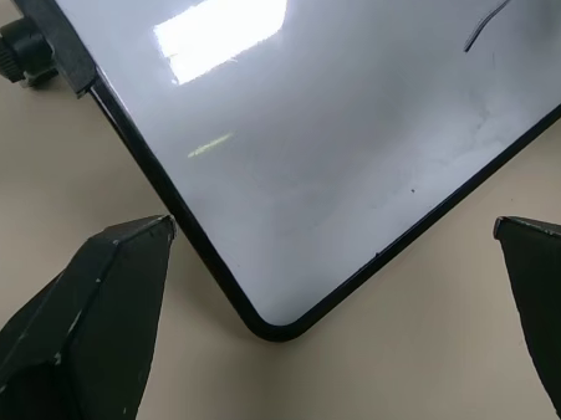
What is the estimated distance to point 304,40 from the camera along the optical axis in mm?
150

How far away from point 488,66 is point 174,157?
0.12 metres

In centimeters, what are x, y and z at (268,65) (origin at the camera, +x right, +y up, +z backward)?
(-0.4, 4.4, -14.6)

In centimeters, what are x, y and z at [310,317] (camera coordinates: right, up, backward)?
(0.9, -3.4, -15.4)

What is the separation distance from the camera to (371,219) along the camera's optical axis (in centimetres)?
16.1

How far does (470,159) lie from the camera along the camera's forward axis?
175 millimetres

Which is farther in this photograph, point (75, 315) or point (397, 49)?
point (397, 49)

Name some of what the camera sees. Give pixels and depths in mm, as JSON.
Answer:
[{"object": "thin stroke", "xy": [488, 20], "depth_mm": 176}]

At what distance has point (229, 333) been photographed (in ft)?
0.54

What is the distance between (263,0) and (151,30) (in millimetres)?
35

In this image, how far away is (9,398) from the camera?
0.06 meters

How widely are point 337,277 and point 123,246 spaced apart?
0.09 metres

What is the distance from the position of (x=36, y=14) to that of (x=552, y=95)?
0.18 m

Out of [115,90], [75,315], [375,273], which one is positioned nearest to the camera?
[75,315]

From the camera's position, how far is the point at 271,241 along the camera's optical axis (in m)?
0.15

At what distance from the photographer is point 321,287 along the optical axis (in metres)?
0.16

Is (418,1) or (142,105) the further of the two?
(418,1)

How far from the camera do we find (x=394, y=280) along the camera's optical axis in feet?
0.56
